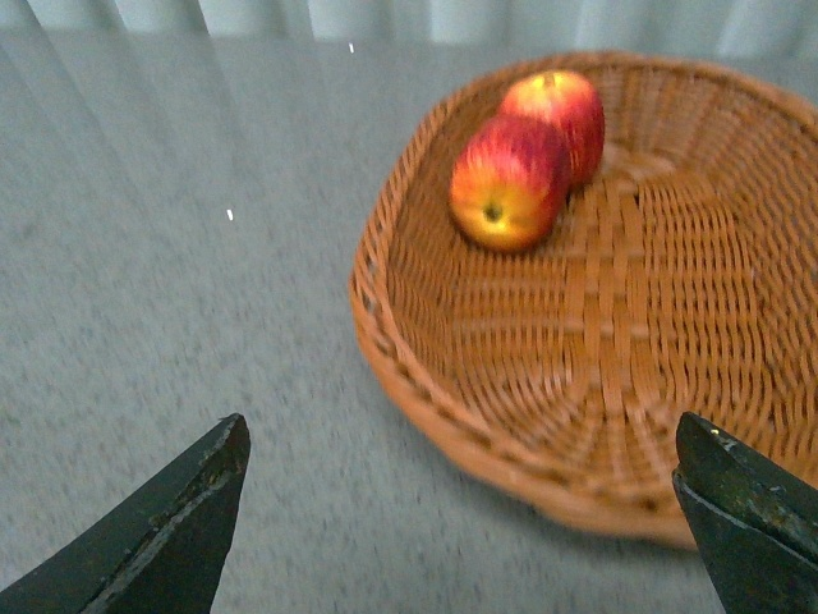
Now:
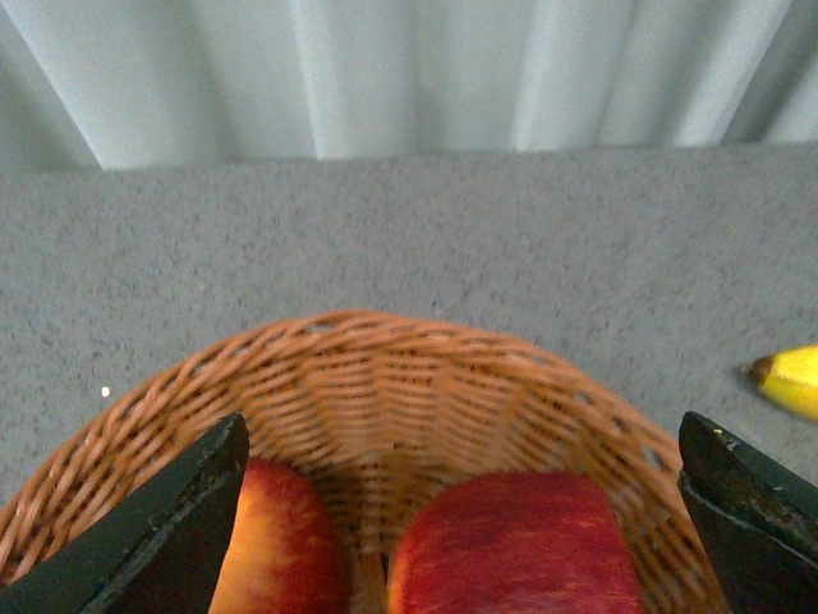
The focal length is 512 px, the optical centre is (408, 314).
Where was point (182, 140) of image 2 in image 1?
[487, 25]
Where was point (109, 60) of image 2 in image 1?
out of view
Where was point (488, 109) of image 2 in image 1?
[703, 17]
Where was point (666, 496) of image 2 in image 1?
[790, 102]
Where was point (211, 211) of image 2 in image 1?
[504, 61]
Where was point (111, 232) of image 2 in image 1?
[444, 64]
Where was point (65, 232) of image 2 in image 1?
[417, 62]
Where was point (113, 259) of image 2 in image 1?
[447, 74]
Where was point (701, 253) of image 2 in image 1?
out of view
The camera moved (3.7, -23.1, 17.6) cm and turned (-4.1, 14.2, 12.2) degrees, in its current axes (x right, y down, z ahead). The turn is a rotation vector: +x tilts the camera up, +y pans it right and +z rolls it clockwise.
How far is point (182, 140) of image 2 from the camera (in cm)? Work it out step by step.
In image 1: (487, 25)
Lens distortion: small
Without the rotation = (487, 25) rotated by (4.1, -14.2, -12.2) degrees = (291, -25)
Shift in y = -25 - 140 = -165 px
Pixels from centre = -25 - 314 = -339 px
Depth = (focal length · move down - pixels from centre · move ahead) / shift = (512 · (-23.1) - (-339) · 17.6) / (-165) = (-11827.2 - (-5966.4)) / (-165) = -5860.8 / (-165) = 35.5 cm
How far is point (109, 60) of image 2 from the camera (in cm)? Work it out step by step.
In image 1: out of view, so can't triangulate
Estimated depth ≈ 30.0 cm
